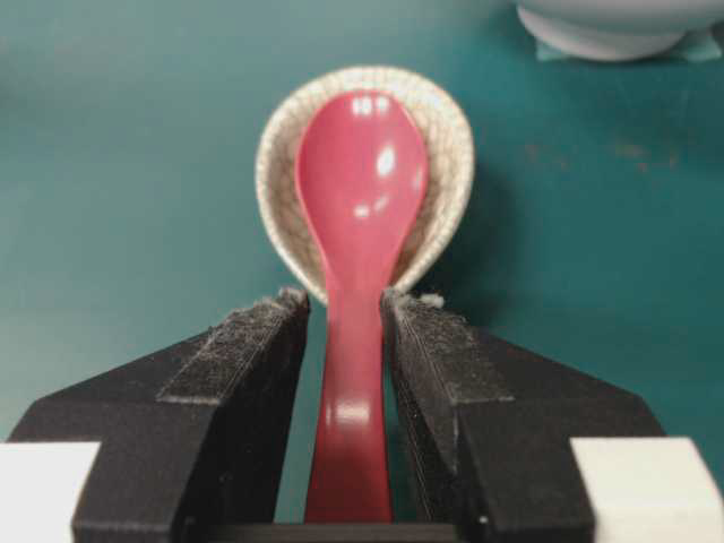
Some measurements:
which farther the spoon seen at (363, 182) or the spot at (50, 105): the spot at (50, 105)
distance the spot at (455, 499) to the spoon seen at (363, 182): 13.5 cm
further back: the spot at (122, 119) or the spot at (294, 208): the spot at (122, 119)
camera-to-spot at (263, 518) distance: 11.7 cm
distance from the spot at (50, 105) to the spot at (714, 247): 23.6 cm
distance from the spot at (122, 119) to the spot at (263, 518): 19.5 cm
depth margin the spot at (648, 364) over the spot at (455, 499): 10.5 cm
